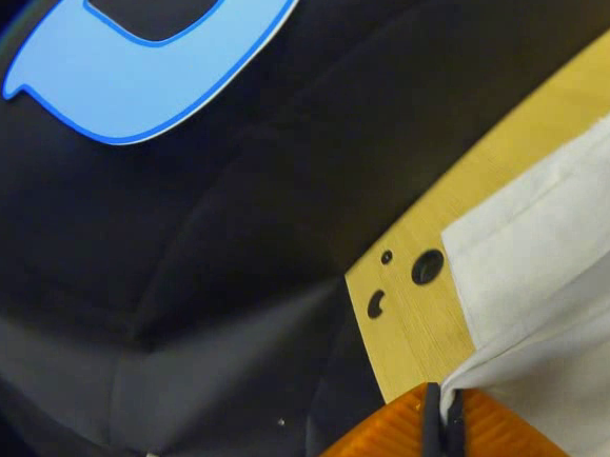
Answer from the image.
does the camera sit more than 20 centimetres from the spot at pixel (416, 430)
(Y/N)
N
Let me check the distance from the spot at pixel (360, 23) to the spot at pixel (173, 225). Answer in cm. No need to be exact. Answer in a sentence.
The direct distance between the spot at pixel (360, 23) and the spot at pixel (173, 225) works out to 33 centimetres.
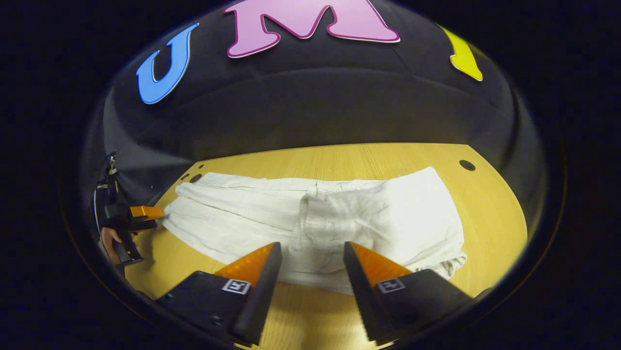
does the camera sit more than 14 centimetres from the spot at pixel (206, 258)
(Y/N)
Y
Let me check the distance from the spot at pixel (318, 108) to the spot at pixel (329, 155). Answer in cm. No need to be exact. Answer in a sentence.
The direct distance between the spot at pixel (318, 108) and the spot at pixel (329, 155) works out to 14 centimetres.
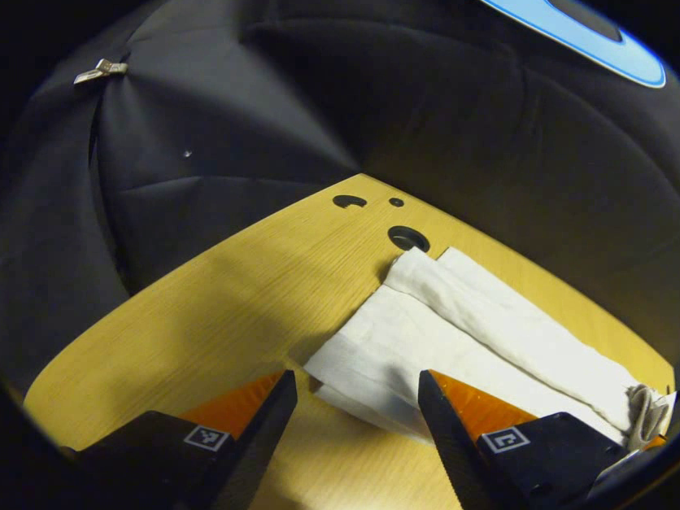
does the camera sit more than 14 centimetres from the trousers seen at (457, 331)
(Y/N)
Y
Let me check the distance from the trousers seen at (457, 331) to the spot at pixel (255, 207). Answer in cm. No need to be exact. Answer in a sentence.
The direct distance between the trousers seen at (457, 331) and the spot at pixel (255, 207) works out to 37 centimetres.
